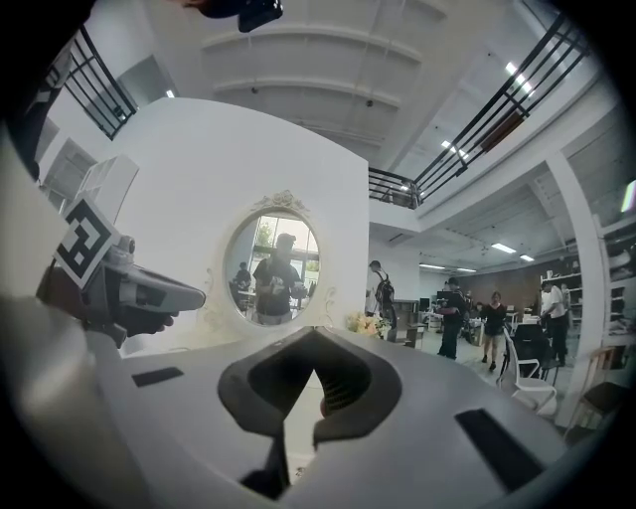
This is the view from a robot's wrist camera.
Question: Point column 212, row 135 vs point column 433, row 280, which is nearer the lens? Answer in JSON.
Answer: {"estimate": "point column 212, row 135"}

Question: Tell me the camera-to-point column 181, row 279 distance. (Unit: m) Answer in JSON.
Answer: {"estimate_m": 0.579}

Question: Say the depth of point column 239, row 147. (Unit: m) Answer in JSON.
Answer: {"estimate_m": 0.771}

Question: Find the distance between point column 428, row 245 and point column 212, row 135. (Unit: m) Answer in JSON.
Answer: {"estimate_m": 4.182}

